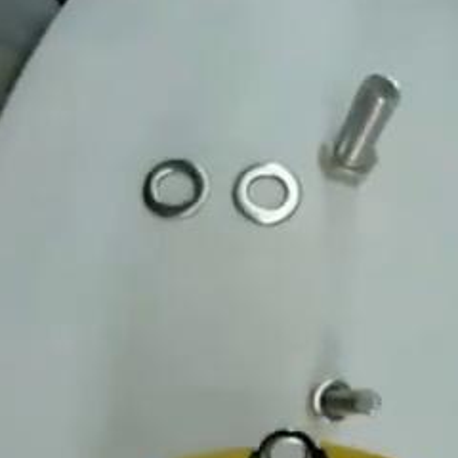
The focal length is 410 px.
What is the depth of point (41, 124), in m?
0.218
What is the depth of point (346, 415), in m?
0.174
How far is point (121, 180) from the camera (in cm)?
21.0
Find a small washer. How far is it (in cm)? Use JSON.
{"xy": [262, 214], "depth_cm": 21.0}
